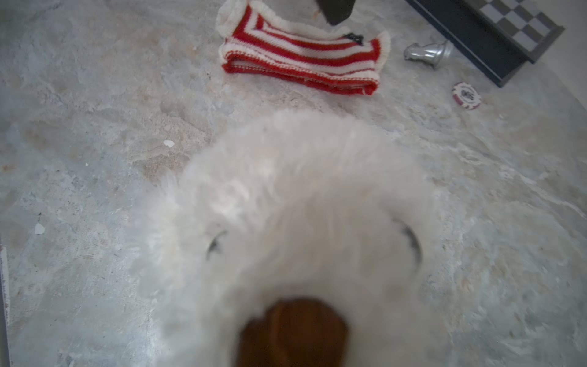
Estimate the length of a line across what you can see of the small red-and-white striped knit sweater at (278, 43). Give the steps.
Physical size ~ 18.4 cm
Endpoints: (219, 32), (384, 63)
Size in the image = sqrt((384 - 219)**2 + (63 - 32)**2) = 168 px
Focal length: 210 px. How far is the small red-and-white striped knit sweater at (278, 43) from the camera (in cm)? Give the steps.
Depth = focal length * physical size / size in the image = 210 * 18.4 / 168 = 23.0 cm
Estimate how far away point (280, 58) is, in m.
0.228
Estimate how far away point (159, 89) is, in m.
0.208
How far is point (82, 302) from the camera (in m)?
0.147
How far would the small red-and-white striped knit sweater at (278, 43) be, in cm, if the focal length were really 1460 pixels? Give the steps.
Depth = focal length * physical size / size in the image = 1460 * 18.4 / 168 = 159.9 cm
